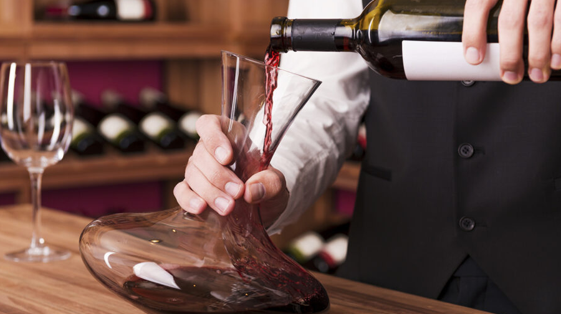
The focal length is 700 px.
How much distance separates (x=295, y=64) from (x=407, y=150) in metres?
0.22

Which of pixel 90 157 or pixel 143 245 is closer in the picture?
pixel 143 245

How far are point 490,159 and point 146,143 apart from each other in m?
1.48

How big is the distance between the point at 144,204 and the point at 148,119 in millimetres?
430

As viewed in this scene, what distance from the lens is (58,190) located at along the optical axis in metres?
2.27

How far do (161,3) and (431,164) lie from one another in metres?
1.64

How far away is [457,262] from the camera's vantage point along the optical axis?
973 millimetres

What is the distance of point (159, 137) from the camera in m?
2.17

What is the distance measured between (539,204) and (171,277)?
0.57m

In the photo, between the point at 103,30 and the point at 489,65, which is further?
the point at 103,30

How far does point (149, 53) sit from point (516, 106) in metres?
1.41

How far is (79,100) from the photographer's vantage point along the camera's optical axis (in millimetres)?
2187

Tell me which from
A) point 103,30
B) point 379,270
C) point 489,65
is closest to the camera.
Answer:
point 489,65

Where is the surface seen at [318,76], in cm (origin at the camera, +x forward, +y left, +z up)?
(106, -6, 12)

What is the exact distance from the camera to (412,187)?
1027 mm

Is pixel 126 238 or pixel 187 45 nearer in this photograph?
pixel 126 238

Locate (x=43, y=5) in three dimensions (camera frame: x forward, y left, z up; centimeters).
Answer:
(216, 73, 47)

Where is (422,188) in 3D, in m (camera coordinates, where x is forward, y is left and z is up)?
(1.01, -0.21, -0.05)

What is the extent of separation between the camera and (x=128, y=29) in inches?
81.1

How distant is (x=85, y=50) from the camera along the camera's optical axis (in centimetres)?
201

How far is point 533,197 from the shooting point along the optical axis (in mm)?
933

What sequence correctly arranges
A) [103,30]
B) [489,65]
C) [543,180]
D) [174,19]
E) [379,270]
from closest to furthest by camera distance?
1. [489,65]
2. [543,180]
3. [379,270]
4. [103,30]
5. [174,19]

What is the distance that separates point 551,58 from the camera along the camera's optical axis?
0.51 m
